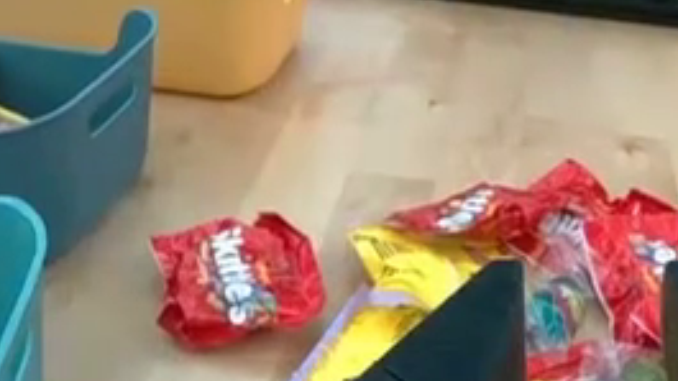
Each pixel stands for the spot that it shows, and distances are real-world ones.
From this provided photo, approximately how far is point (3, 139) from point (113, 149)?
0.246 feet

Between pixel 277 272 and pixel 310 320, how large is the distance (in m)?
0.025

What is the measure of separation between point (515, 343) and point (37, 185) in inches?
12.52

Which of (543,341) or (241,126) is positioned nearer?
(543,341)

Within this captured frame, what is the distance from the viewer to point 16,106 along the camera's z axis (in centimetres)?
49.0

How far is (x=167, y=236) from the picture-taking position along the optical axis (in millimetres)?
396

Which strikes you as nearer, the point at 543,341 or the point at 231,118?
the point at 543,341

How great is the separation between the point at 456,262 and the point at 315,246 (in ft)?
0.239

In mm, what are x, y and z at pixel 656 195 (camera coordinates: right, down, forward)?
(181, 4, 452)

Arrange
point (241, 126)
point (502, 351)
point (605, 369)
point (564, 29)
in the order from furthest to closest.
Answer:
point (564, 29), point (241, 126), point (605, 369), point (502, 351)

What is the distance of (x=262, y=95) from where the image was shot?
21.48 inches

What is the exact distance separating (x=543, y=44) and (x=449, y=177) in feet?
0.692

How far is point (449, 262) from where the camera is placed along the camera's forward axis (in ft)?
1.241

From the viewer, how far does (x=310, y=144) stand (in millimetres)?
498

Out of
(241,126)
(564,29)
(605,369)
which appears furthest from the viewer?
(564,29)

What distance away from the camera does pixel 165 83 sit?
539mm

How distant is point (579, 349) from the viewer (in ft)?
1.138

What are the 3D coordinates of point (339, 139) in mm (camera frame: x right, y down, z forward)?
(2, -30, 503)

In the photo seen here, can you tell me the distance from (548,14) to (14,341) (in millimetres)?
533

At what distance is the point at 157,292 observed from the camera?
39.1 centimetres

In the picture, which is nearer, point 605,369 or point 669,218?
point 605,369

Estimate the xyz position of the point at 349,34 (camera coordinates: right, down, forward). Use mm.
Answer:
(9, -117, 632)

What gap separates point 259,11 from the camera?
511mm
